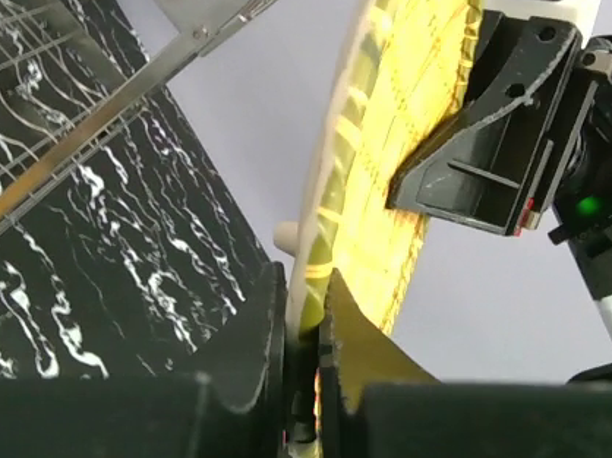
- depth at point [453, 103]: 25.1 cm.
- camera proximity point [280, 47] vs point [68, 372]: Point [68, 372].
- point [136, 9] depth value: 90.7 cm.
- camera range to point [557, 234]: 36.5 cm.
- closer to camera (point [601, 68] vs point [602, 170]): Point [601, 68].
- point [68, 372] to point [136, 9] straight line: 61.7 cm.
